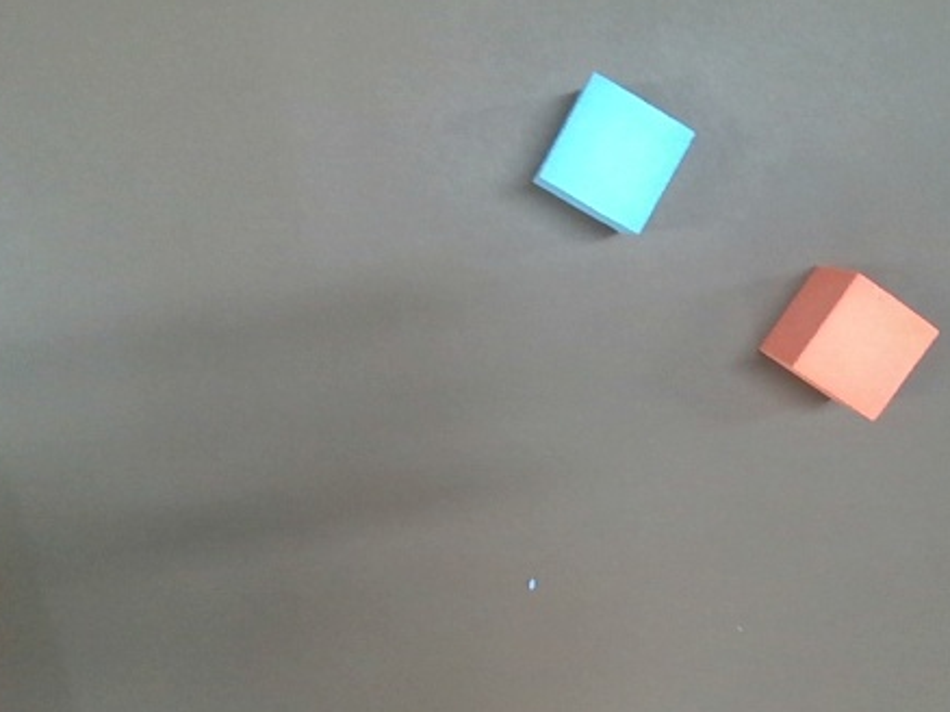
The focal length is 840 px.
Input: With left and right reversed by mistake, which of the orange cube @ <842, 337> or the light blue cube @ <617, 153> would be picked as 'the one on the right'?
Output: the light blue cube
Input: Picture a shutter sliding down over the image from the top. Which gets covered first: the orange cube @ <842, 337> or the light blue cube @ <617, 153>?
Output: the light blue cube
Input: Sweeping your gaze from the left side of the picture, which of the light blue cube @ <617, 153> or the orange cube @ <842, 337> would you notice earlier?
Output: the light blue cube
